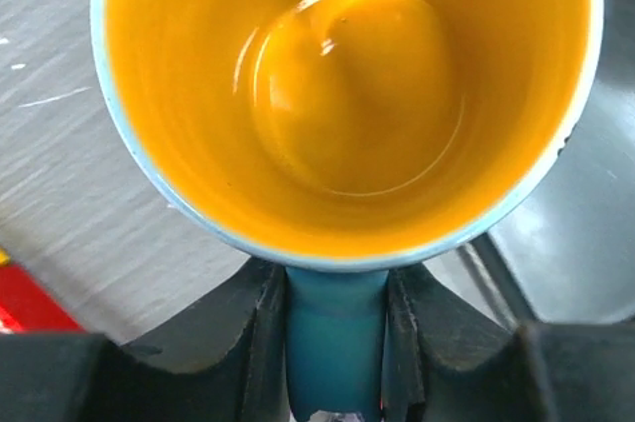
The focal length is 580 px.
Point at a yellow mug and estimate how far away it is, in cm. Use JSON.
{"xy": [346, 7], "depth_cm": 14.7}
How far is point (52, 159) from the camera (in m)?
0.288
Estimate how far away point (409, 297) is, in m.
0.095
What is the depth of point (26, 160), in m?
0.289
